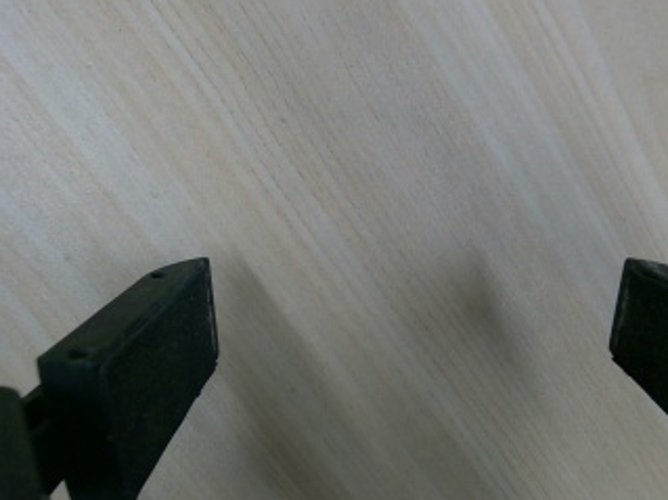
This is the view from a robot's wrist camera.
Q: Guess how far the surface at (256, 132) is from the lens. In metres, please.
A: 0.108 m
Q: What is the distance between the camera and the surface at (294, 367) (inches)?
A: 4.4 in
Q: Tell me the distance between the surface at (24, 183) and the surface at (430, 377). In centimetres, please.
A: 10.3 cm
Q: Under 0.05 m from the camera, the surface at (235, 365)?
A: No
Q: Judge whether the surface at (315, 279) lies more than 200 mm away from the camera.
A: No
